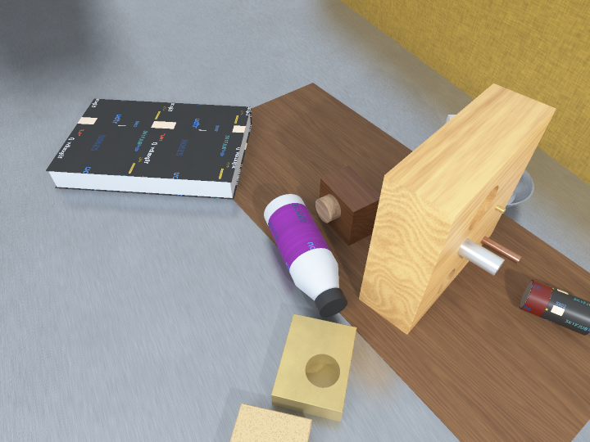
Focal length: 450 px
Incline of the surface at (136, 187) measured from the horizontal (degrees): 90 deg
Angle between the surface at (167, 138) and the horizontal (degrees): 0 deg
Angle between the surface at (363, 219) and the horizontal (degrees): 90 deg
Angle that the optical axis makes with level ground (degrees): 48 deg
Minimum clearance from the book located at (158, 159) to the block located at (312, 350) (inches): 7.6 inches
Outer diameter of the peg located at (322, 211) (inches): 1.1 inches
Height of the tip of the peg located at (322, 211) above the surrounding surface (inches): 0.6 inches
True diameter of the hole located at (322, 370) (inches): 1.2 inches
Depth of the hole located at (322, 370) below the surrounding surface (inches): 0.9 inches
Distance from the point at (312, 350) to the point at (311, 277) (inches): 2.8 inches
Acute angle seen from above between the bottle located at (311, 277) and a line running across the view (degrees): 69 deg
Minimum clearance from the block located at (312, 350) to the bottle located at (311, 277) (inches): 0.2 inches
